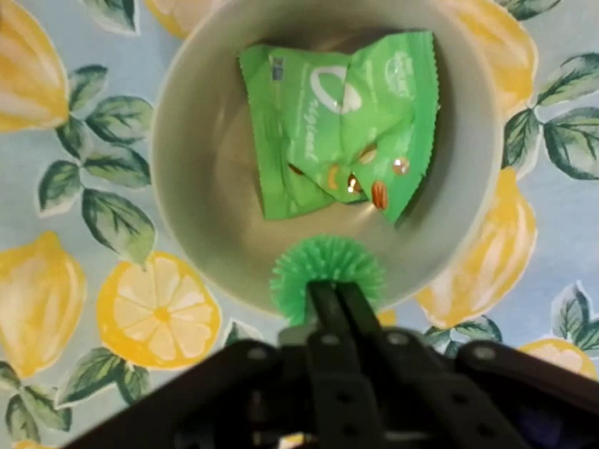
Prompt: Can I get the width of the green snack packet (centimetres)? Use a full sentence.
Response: In reality, the green snack packet is 8.3cm wide.

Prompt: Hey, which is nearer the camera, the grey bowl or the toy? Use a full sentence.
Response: Of the toy and the grey bowl, the one nearer the lens is the toy.

